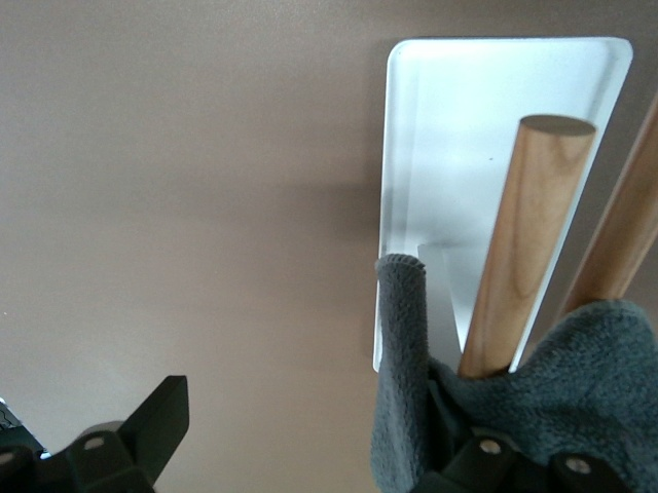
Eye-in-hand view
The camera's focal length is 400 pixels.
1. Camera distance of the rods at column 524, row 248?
9.3 cm
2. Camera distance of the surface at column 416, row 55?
19.2 cm
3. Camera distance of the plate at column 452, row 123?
20.7 cm
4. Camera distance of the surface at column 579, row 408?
11.6 cm
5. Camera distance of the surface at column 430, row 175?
22.7 cm
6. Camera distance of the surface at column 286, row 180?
24.9 cm
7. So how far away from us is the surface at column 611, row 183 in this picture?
21.0 cm
